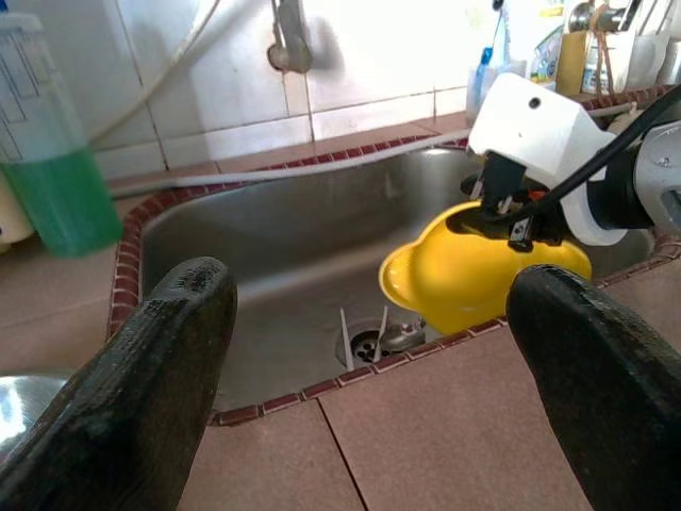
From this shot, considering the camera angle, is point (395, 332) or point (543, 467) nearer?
point (543, 467)

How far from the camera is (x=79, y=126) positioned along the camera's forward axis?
0.329m

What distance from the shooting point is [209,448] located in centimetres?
18.7

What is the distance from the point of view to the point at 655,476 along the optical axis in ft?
0.189

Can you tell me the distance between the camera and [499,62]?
1.719 ft

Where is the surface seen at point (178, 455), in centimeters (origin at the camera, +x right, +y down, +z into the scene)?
(-2.7, 3.2, 6.9)

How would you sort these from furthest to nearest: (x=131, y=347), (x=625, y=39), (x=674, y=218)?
1. (x=625, y=39)
2. (x=674, y=218)
3. (x=131, y=347)

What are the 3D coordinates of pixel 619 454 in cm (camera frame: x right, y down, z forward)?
(4.3, 3.0, 6.4)

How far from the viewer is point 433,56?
23.63 inches

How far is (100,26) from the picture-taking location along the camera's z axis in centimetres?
44.0

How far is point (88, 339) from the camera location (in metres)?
0.261

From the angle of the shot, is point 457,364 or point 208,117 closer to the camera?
point 457,364

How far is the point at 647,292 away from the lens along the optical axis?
0.817 feet

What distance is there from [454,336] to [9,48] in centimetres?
33.7

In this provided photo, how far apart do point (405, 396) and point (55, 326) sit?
229 mm

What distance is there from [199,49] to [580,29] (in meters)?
0.573

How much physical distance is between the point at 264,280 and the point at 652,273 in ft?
1.317

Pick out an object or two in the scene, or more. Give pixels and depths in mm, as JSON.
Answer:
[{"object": "drain", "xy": [372, 343], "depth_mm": 454}]
